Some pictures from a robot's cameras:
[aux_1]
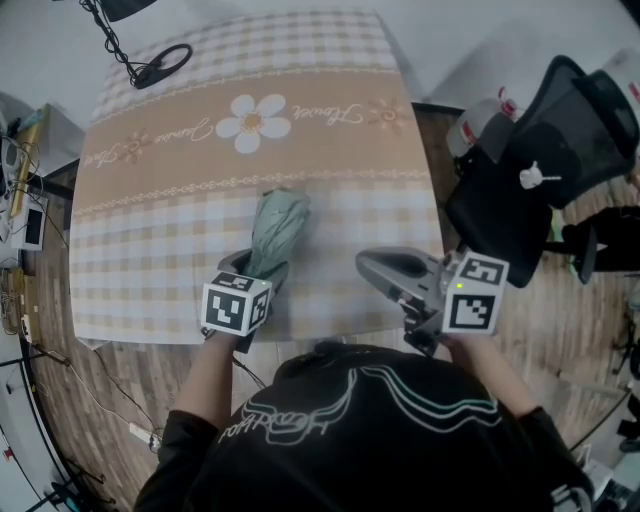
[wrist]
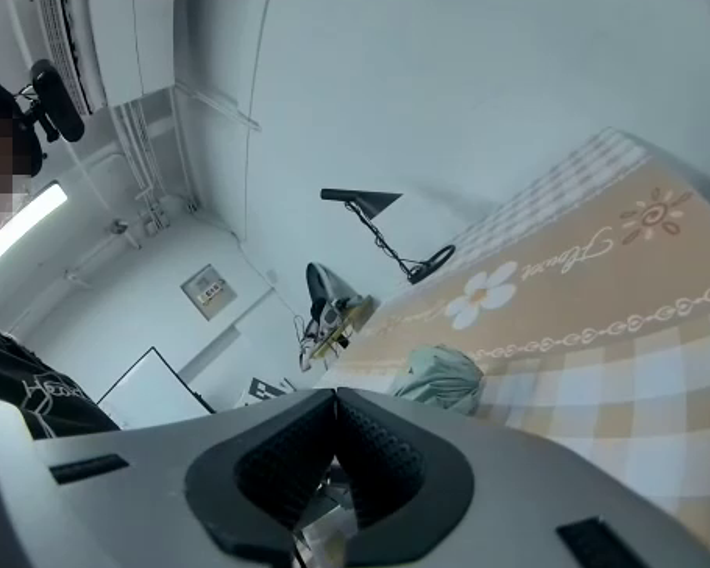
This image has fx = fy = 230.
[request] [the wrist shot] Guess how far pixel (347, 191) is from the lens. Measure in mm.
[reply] 801 mm
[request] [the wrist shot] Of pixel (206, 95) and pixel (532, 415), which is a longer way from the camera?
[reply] pixel (206, 95)
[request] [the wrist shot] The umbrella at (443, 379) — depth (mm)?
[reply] 214 mm
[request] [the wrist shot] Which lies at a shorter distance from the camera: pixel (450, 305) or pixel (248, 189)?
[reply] pixel (450, 305)
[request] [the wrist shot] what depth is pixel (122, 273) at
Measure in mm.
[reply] 1914 mm
